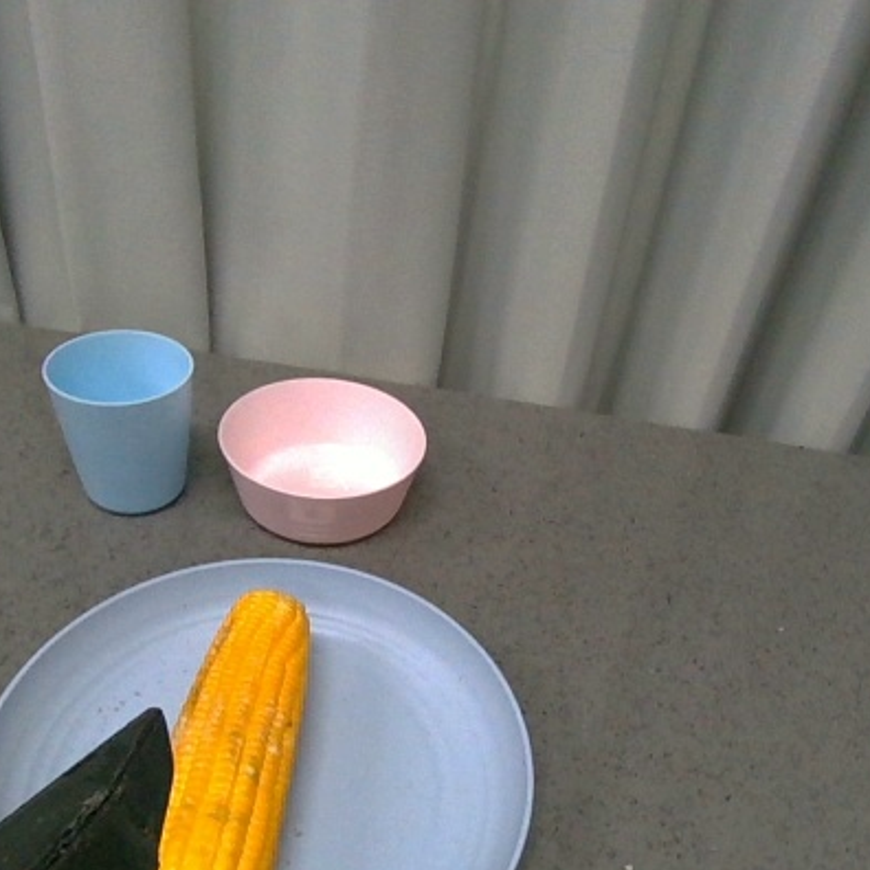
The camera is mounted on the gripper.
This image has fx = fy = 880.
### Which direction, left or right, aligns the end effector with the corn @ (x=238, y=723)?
left

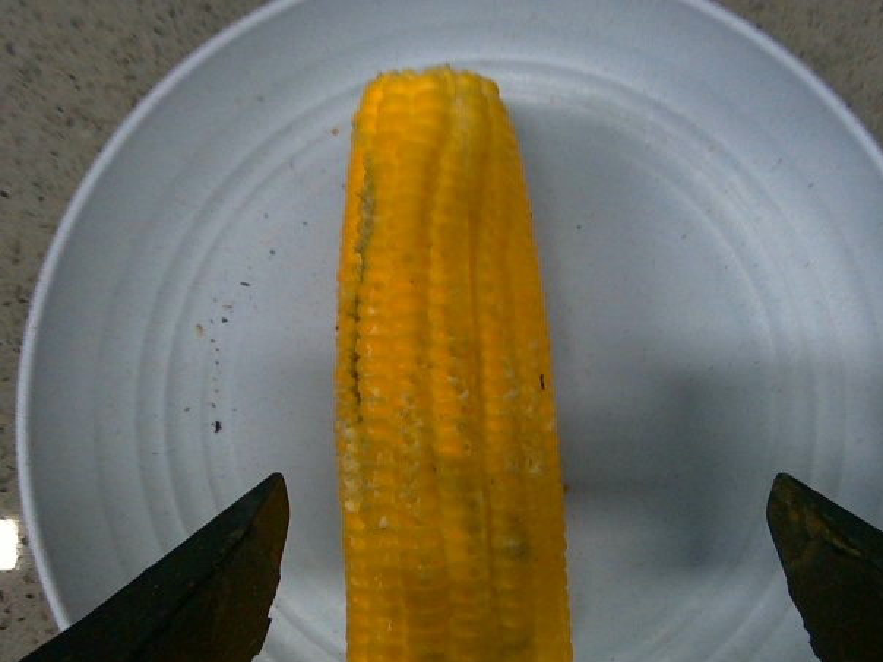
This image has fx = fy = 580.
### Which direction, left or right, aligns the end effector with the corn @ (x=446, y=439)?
left

